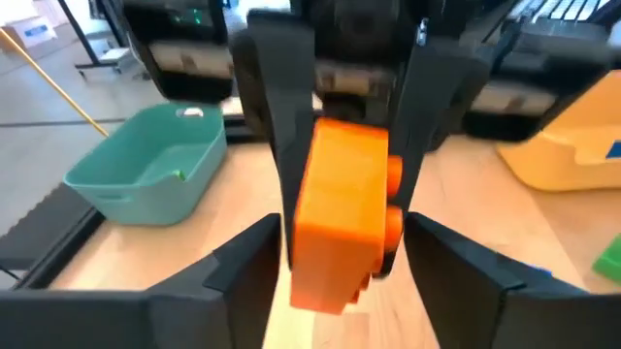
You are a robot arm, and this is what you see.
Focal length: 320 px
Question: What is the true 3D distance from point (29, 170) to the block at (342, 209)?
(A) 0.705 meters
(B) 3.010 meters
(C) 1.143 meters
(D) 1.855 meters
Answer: B

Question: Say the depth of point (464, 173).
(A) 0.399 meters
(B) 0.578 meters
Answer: A

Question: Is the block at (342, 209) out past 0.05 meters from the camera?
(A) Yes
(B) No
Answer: A

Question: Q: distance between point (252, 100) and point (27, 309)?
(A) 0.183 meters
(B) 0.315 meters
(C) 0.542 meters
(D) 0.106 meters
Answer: D

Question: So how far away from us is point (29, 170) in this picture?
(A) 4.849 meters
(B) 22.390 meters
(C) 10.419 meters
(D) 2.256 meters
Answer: D

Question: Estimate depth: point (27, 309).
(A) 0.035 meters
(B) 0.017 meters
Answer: A

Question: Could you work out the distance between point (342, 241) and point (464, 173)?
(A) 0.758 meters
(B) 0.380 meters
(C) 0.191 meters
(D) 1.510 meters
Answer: B

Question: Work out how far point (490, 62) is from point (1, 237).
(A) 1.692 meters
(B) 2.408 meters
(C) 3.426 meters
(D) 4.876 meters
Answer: B

